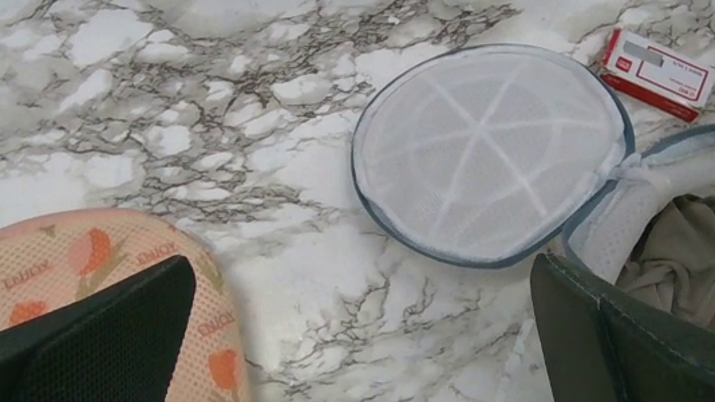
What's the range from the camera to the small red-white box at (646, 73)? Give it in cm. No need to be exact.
Approx. 38 cm.
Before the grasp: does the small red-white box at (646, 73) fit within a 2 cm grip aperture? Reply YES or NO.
NO.
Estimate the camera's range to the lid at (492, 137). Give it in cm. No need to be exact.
Approx. 34 cm.
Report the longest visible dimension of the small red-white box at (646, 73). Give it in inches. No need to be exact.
Approx. 3 in.
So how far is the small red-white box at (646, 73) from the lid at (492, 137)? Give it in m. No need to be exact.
Approx. 0.13 m.
